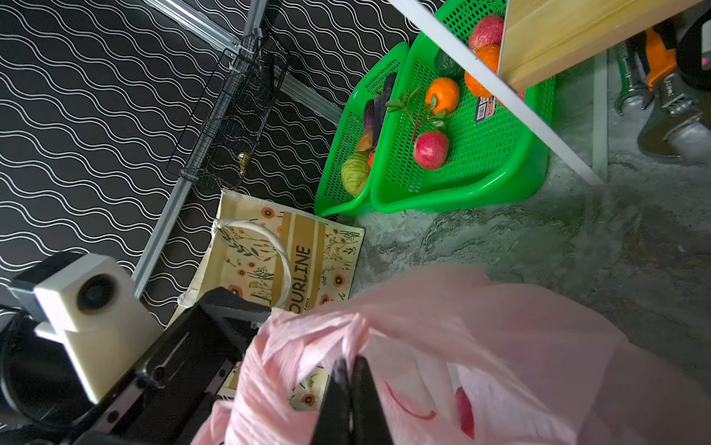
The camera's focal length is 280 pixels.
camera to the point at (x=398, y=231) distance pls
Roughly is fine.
53cm.

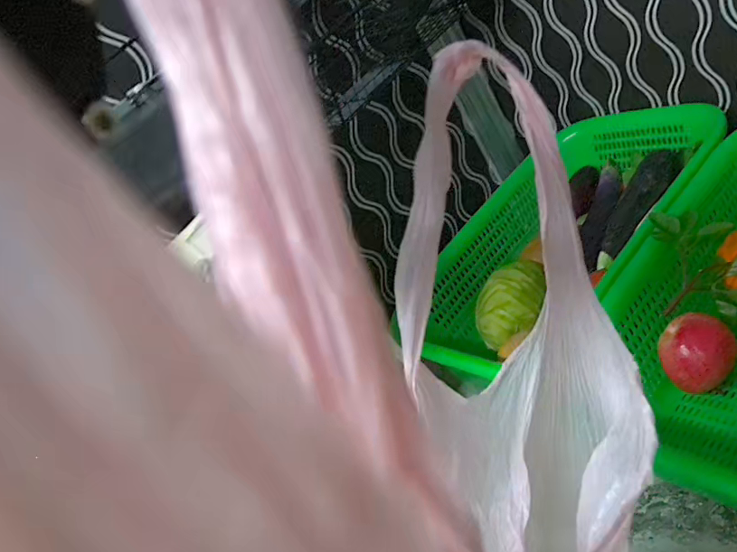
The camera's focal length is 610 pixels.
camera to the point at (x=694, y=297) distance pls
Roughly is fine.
49cm.

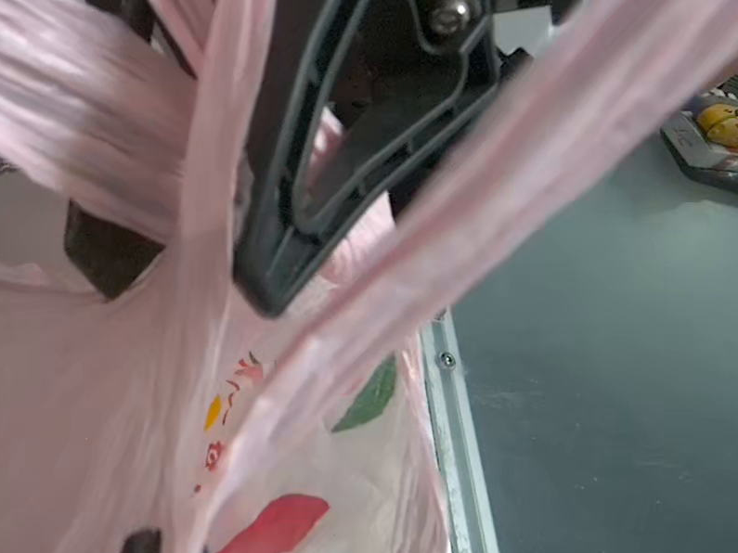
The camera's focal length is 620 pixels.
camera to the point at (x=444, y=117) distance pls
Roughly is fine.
13cm.

